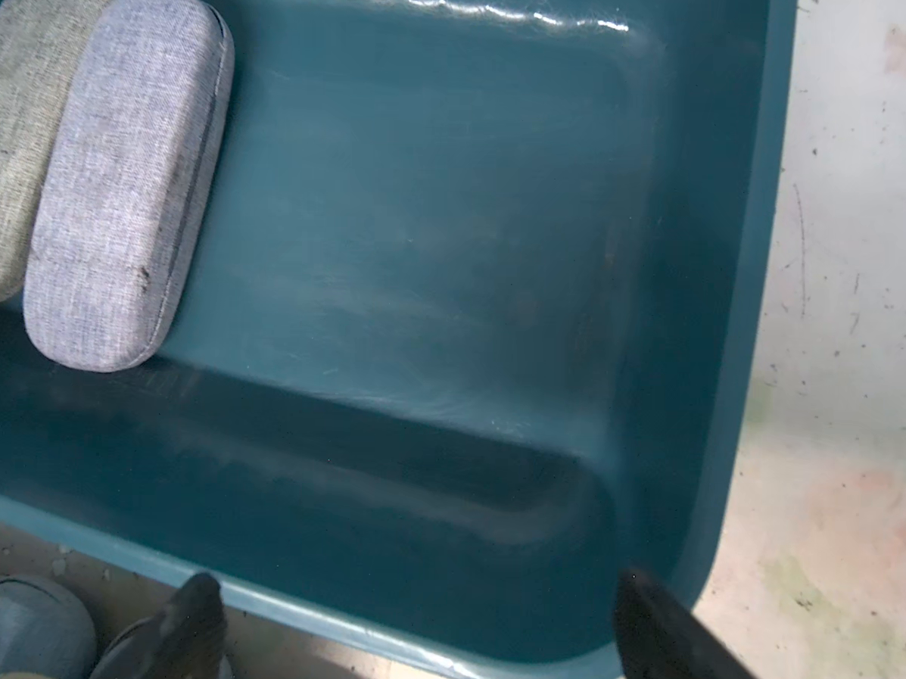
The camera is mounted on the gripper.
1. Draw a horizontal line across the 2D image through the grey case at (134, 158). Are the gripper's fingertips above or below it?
Below.
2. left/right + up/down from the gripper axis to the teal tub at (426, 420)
9mm to the right, 51mm down.
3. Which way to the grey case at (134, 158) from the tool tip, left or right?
Left.
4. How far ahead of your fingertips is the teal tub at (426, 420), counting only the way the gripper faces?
About 105mm.
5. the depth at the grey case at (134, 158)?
About 209mm.
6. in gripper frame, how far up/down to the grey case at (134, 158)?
41mm up.
